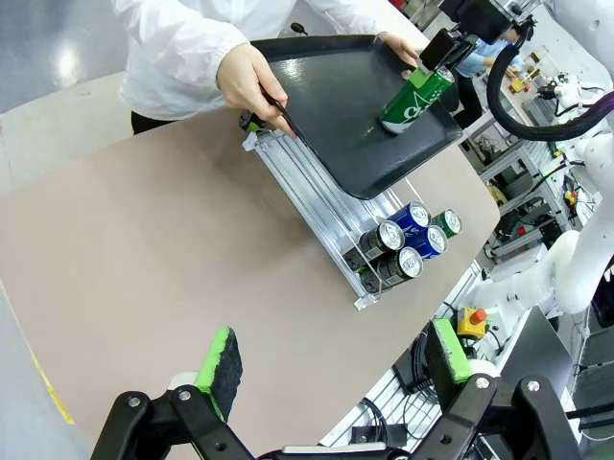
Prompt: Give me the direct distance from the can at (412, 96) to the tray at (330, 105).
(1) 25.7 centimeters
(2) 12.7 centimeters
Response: 2

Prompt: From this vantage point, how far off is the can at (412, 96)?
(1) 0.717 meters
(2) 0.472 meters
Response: 2

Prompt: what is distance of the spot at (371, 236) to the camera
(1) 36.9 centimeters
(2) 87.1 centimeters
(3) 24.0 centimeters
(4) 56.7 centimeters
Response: 4

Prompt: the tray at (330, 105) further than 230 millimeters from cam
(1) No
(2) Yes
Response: 2

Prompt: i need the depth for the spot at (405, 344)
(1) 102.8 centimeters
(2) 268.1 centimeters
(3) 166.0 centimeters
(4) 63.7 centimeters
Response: 4

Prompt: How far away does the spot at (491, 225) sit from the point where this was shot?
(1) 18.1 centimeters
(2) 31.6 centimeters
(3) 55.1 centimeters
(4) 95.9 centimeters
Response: 4

